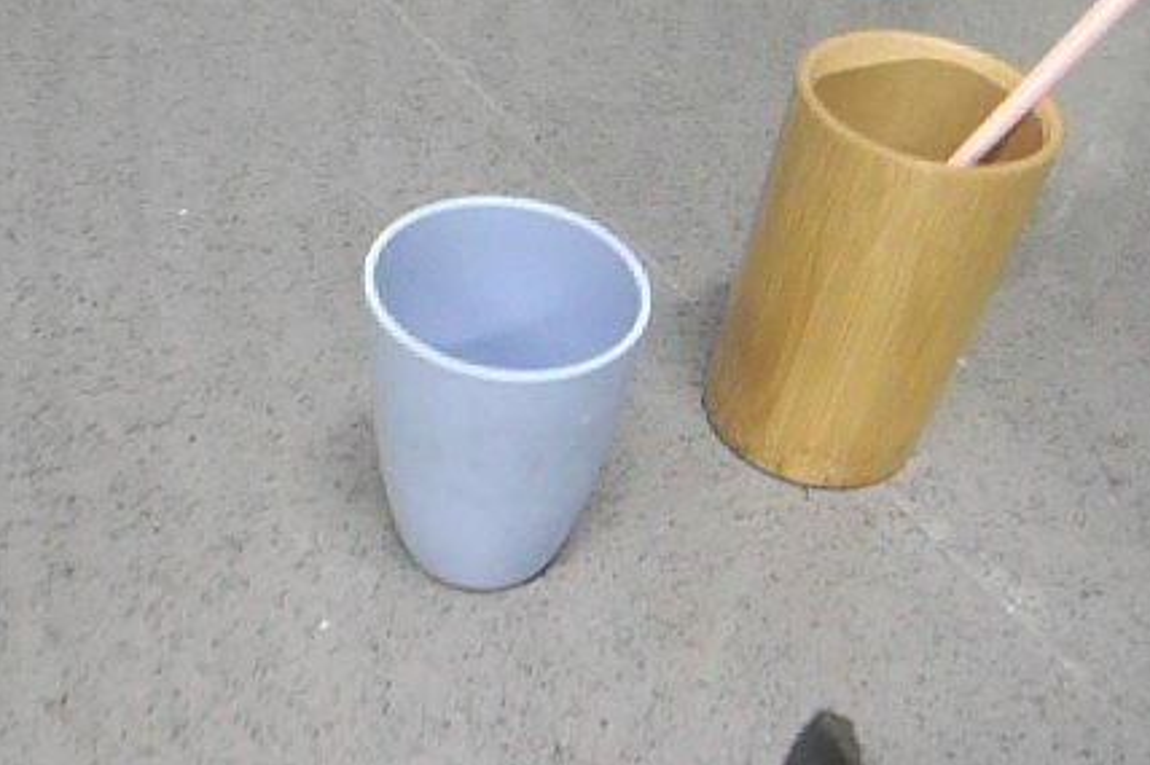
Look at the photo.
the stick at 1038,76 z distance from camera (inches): 15.8
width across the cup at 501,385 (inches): 2.7
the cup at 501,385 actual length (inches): 4.7
